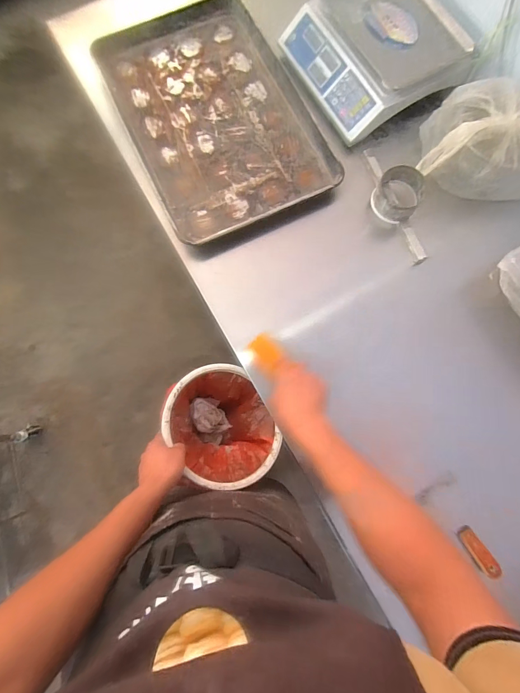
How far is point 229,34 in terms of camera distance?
84.7cm

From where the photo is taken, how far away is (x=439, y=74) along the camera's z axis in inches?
29.26

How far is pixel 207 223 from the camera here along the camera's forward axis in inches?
29.90

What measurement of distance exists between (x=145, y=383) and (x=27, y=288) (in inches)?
29.59

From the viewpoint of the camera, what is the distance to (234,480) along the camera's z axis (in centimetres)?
66.6

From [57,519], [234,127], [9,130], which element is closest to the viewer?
[234,127]

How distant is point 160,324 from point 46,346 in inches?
21.66

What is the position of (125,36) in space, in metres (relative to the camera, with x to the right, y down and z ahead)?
(-0.339, -0.779, 0.826)

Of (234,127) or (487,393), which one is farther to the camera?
(234,127)

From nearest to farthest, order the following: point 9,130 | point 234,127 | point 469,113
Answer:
point 469,113 < point 234,127 < point 9,130

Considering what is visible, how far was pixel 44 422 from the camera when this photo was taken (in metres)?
1.496

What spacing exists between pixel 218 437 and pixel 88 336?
40.61 inches

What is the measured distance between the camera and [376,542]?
0.394 meters

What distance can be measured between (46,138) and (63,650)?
6.887 ft

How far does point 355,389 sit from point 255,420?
0.758 feet

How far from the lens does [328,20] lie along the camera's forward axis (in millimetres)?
753

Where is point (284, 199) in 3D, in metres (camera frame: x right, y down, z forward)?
(0.058, -0.344, 0.774)

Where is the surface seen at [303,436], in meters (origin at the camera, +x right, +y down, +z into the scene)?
(0.068, 0.140, 0.523)

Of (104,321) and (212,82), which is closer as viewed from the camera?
(212,82)

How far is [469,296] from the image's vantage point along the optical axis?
768 mm

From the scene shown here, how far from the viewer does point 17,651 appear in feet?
1.014

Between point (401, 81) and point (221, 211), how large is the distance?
48.2cm

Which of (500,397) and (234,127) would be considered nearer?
(500,397)
